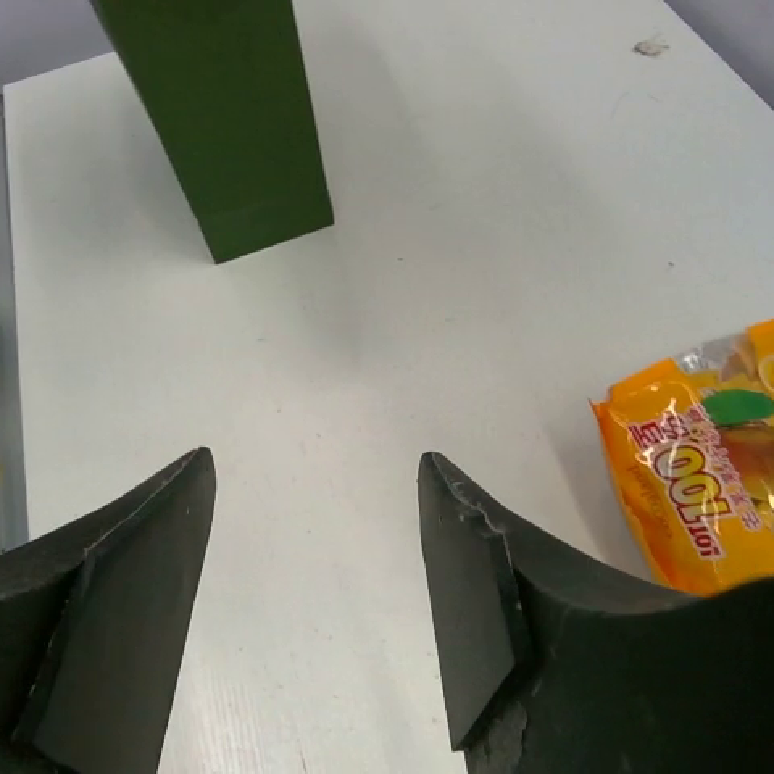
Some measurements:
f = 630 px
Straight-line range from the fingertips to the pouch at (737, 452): twenty-nine centimetres.
